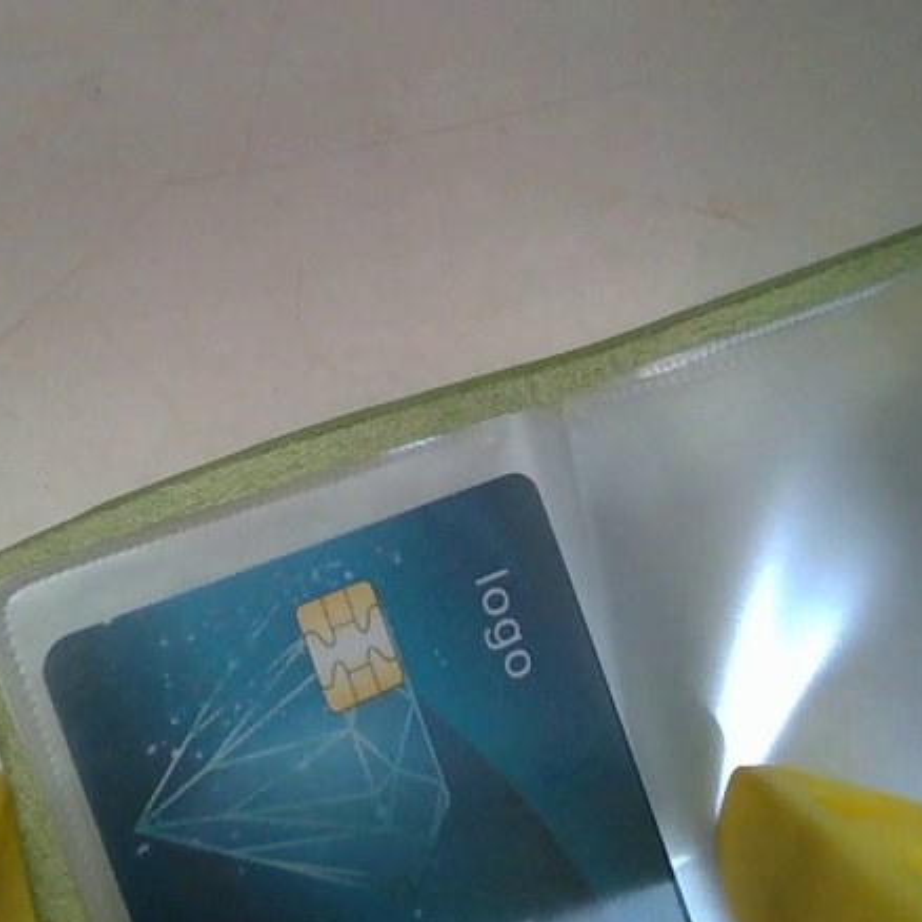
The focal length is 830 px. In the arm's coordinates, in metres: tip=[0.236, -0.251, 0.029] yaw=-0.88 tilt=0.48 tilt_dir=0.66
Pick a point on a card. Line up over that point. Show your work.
Card: pixel (329, 779)
Spot straight below the gripper: (385, 812)
Error right in the image ≈ -0.006 m
Error up in the image ≈ 0.007 m
Image right, in the arm's axes = (cos(yaw), sin(yaw)) = (cos(-0.88), sin(-0.88)) = (0.637, -0.771)
Image up, in the arm's axes = (-sin(yaw), cos(yaw)) = (0.771, 0.637)
Move = error right * image right + error up * image up = -0.006 * (0.637, -0.771) + 0.007 * (0.771, 0.637) = (0.002, 0.009) m
Goal = tip + move = (0.236, -0.251) + (0.002, 0.009) = (0.238, -0.242) m
Length of the move = sqrt(0.002^2 + 0.009^2) = 0.009 m
Lined up before moving (within 0.02 m)? 0.009 < 0.02, so yes
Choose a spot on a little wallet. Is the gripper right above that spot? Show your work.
Little wallet: pixel (329, 432)
Spot straight below the gripper: (385, 812)
Error right in the image ≈ -0.006 m
Error up in the image ≈ 0.044 m
Image right, in the arm's axes = (cos(yaw), sin(yaw)) = (cos(-0.88), sin(-0.88)) = (0.637, -0.771)
Image up, in the arm's axes = (-sin(yaw), cos(yaw)) = (0.771, 0.637)
Move = error right * image right + error up * image up = -0.006 * (0.637, -0.771) + 0.044 * (0.771, 0.637) = (0.030, 0.033) m
Goal = tip + move = (0.236, -0.251) + (0.030, 0.033) = (0.266, -0.218) m
Length of the move = sqrt(0.030^2 + 0.033^2) = 0.045 m
Lined up (within 0.02 m)? 0.045 >= 0.02, so no
